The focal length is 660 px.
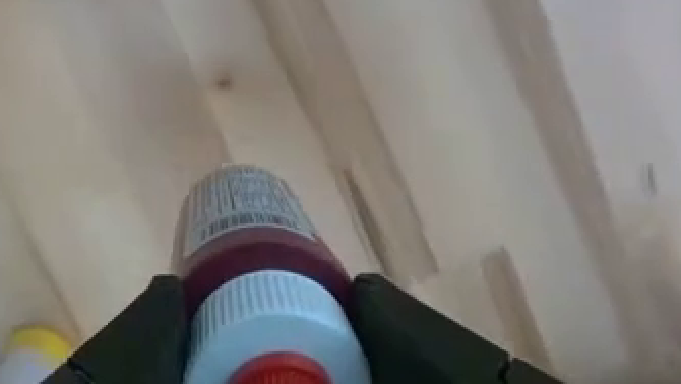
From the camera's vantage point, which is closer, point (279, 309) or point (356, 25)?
point (279, 309)

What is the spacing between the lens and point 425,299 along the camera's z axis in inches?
11.49

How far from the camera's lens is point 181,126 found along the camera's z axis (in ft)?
0.852

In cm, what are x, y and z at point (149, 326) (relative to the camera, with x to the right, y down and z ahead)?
(-2.4, 1.7, 8.2)

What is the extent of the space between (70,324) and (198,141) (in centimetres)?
9.9

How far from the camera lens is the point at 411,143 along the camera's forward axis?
0.274 meters

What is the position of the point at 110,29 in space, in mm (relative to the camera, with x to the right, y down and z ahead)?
(-89, -63, 246)

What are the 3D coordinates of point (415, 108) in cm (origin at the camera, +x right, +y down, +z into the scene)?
(2.8, -3.3, 27.1)

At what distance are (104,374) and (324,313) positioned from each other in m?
0.033

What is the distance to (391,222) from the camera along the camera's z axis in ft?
0.923

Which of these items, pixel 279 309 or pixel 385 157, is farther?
pixel 385 157

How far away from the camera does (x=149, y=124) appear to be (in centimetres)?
25.7

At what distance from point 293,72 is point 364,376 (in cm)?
18.5

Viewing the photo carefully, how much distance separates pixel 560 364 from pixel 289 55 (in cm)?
17.9

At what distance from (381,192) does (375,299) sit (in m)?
0.177

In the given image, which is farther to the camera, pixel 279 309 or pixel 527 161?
pixel 527 161

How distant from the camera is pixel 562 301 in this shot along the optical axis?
0.986ft

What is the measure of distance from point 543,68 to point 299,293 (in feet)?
0.685

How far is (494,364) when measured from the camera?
0.263 feet

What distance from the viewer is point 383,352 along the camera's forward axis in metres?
0.096

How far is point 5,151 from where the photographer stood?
25.1cm
